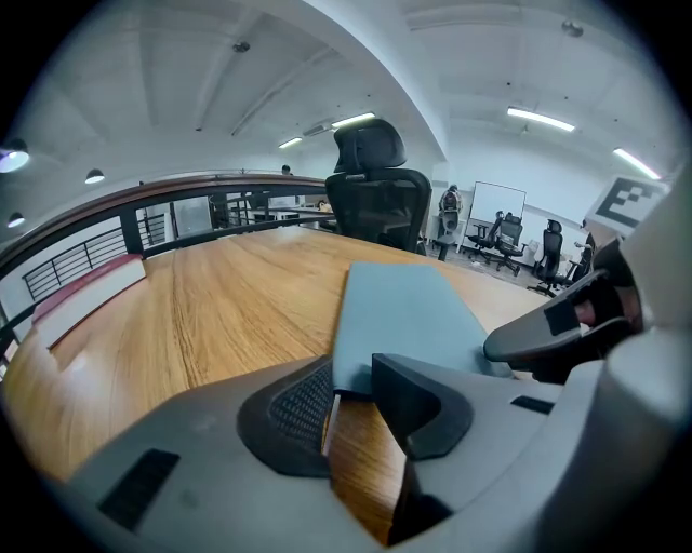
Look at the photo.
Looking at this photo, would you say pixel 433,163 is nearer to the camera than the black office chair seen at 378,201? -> no
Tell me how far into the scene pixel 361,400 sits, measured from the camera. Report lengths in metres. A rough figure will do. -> around 0.11 metres
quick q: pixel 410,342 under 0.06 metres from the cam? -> no
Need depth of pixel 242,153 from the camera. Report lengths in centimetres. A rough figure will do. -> around 372 centimetres
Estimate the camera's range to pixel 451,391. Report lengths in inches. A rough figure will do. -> around 2 inches
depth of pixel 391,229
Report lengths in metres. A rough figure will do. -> around 0.61 metres
